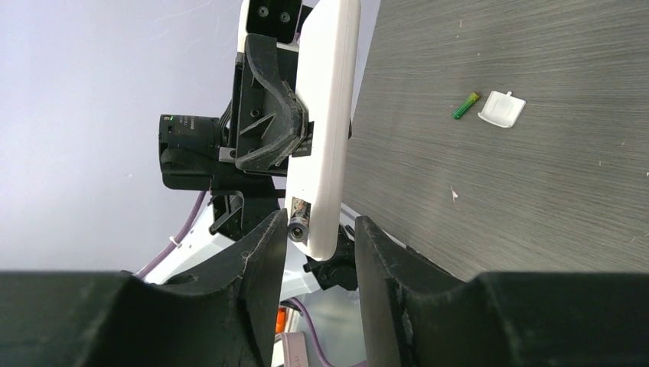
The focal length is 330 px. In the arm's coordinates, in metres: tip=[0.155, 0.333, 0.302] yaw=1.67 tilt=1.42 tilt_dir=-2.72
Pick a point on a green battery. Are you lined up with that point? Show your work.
Green battery: pixel (474, 95)
Going straight down, the gripper lands at: (638, 258)
Offset right in the image ≈ -0.109 m
Offset up in the image ≈ 0.216 m
Image right, in the arm's axes = (cos(yaw), sin(yaw)) = (cos(1.67), sin(1.67)) = (-0.099, 0.995)
Image up, in the arm's axes = (-sin(yaw), cos(yaw)) = (-0.995, -0.099)
Move = offset right * image right + offset up * image up = -0.109 * (-0.099, 0.995) + 0.216 * (-0.995, -0.099) = (-0.204, -0.130) m
New position = tip + move = (0.155, 0.333) + (-0.204, -0.130) = (-0.049, 0.203) m
Length of the move = sqrt((-0.204)^2 + (-0.130)^2) = 0.242 m
Lined up (within 0.02 m)? 0.242 >= 0.02, so no
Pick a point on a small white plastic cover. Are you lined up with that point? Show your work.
Small white plastic cover: pixel (503, 106)
Going straight down, the gripper lands at: (638, 258)
Offset right in the image ≈ -0.078 m
Offset up in the image ≈ 0.185 m
Image right, in the arm's axes = (cos(yaw), sin(yaw)) = (cos(1.67), sin(1.67)) = (-0.099, 0.995)
Image up, in the arm's axes = (-sin(yaw), cos(yaw)) = (-0.995, -0.099)
Move = offset right * image right + offset up * image up = -0.078 * (-0.099, 0.995) + 0.185 * (-0.995, -0.099) = (-0.176, -0.096) m
New position = tip + move = (0.155, 0.333) + (-0.176, -0.096) = (-0.021, 0.237) m
Length of the move = sqrt((-0.176)^2 + (-0.096)^2) = 0.200 m
Lined up (within 0.02 m)? 0.200 >= 0.02, so no
